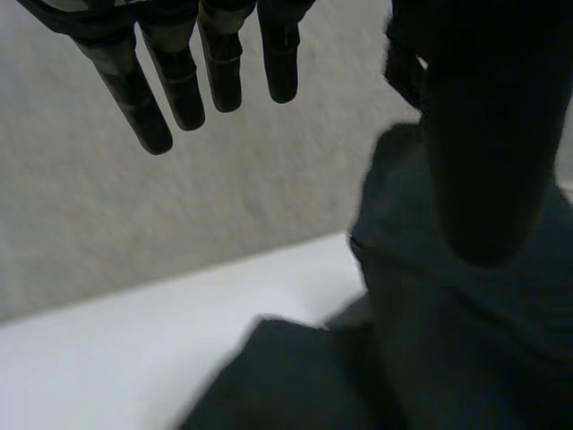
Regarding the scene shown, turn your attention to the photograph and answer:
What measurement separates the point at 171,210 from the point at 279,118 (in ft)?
0.947

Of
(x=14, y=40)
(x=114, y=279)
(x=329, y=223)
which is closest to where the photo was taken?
(x=14, y=40)

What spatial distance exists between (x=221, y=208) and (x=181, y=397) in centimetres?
41.4

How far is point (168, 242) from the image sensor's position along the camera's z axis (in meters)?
0.700

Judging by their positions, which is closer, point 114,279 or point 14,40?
point 14,40

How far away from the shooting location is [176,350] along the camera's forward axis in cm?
45.0

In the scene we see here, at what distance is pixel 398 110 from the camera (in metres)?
0.819

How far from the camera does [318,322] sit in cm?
46.1

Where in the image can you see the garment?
(448, 359)

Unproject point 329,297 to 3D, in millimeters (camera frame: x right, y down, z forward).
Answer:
(61, 118, 519)

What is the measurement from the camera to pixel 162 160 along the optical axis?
2.190 feet

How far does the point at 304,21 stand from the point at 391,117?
0.942ft

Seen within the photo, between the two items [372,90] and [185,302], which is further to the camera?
[372,90]

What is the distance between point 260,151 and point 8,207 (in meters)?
0.460

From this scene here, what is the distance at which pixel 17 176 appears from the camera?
59.4 centimetres

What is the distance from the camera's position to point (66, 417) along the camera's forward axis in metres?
0.364

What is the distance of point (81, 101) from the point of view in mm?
605

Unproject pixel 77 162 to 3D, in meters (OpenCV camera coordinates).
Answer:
(-0.373, -0.098, 0.620)
